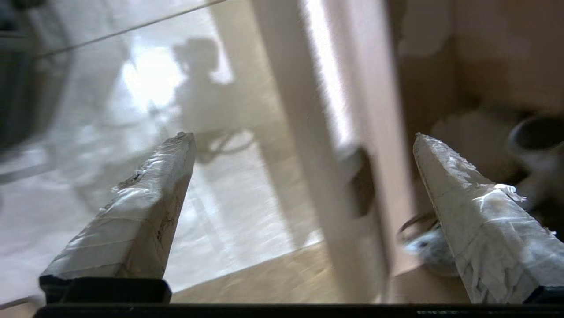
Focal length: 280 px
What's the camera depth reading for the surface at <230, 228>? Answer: 62.7 cm
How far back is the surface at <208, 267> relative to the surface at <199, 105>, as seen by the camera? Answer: 10.6 cm
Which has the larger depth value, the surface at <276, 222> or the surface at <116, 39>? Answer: the surface at <276, 222>
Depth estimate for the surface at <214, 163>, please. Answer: 58.2 cm
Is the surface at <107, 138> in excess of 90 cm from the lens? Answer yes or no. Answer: no
